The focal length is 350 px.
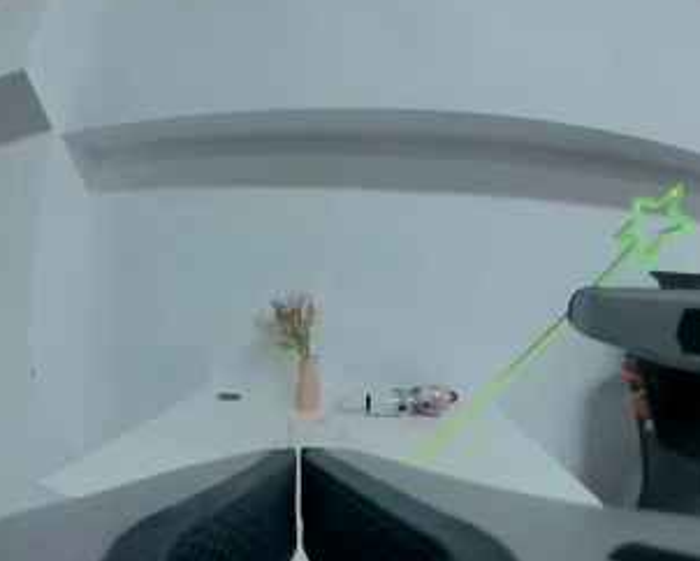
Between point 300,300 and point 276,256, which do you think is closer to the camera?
point 300,300

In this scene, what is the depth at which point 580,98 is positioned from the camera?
2.532 feet

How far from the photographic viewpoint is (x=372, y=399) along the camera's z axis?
2.679ft

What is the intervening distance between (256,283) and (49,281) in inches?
24.81

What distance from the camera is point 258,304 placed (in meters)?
0.921

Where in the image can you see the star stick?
(657, 226)

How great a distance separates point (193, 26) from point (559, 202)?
3.752 feet

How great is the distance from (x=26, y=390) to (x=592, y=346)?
1.624 meters

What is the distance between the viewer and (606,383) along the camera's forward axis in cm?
90.7

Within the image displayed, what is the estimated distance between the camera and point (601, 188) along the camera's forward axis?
923 mm

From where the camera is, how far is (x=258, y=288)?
92.2 centimetres

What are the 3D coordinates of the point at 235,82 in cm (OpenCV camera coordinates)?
(-27.9, -50.8, 78.0)

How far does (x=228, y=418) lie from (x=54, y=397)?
2.058ft

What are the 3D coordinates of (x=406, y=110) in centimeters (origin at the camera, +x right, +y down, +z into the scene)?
(14.1, -39.7, 77.7)

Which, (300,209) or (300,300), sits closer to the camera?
(300,300)

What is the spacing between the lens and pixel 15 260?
29.38 inches

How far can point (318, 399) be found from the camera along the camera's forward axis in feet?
2.688
